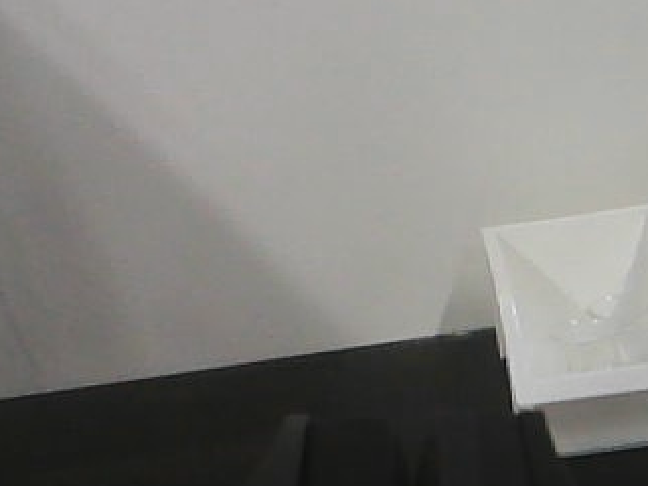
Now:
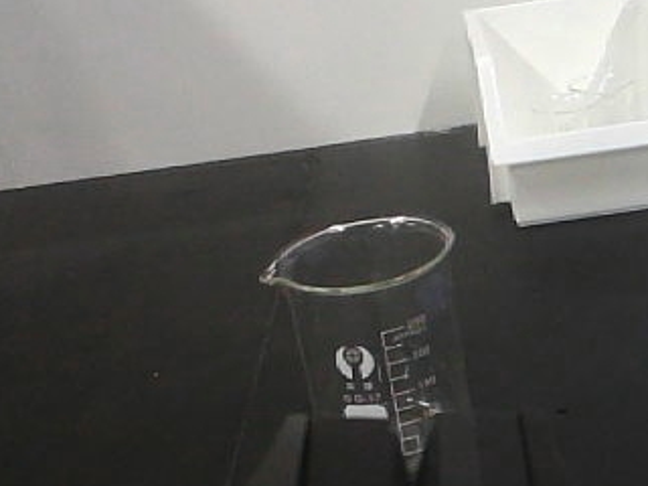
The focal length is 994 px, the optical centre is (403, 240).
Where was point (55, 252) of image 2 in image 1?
[82, 475]
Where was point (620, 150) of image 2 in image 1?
[642, 391]
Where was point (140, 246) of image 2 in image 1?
[166, 470]
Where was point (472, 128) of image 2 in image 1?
[492, 334]
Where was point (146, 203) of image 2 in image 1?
[172, 416]
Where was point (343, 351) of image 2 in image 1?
out of view
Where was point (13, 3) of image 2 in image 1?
[49, 217]
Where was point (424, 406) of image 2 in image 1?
out of view
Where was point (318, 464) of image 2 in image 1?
on the gripper
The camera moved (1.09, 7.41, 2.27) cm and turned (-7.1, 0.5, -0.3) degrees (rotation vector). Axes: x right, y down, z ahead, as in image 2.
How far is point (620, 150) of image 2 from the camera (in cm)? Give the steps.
In image 1: (642, 391)
Lens distortion: small
Corrected for the turn = (642, 391) rotated by (7.1, -0.5, 0.3) degrees = (630, 268)
Parallax in y = 268 - 150 = 118 px
Pixels from centre = 268 - 240 = 28 px
Depth = (focal length × move down - pixels from centre × move ahead) / parallax = (994 × 7.41 - 28 × 2.27) / 118 = (7365.54 - 63.56) / 118 = 7301.98 / 118 = 61.9 cm
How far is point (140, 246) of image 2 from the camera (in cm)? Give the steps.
In image 1: (166, 470)
Lens distortion: small
Corrected for the turn = (166, 470) rotated by (7.1, -0.5, 0.3) degrees = (161, 342)
Parallax in y = 342 - 246 = 96 px
Pixels from centre = 342 - 240 = 102 px
Depth = (focal length × move down - pixels from centre × move ahead) / parallax = (994 × 7.41 - 102 × 2.27) / 96 = (7365.54 - 231.54) / 96 = 7134 / 96 = 74.3 cm
